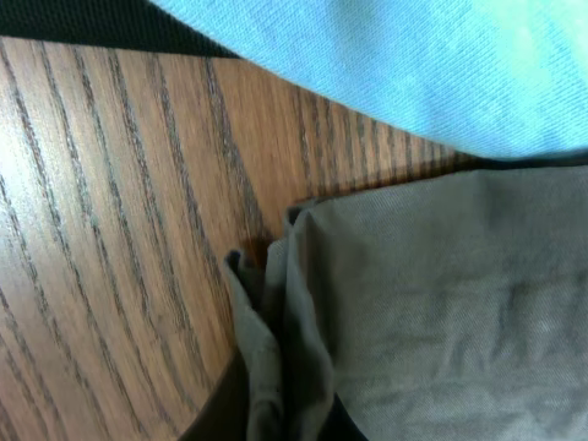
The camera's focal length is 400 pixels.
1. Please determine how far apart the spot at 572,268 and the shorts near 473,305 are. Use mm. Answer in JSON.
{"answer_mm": 23}
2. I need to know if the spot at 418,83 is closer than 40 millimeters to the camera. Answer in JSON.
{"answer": false}
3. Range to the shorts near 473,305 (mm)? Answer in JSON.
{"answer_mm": 89}
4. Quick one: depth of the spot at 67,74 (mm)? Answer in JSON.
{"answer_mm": 74}
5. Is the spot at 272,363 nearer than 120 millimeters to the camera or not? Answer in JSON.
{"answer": true}
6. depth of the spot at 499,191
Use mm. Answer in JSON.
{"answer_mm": 84}
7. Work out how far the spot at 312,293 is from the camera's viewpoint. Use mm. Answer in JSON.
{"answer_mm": 86}
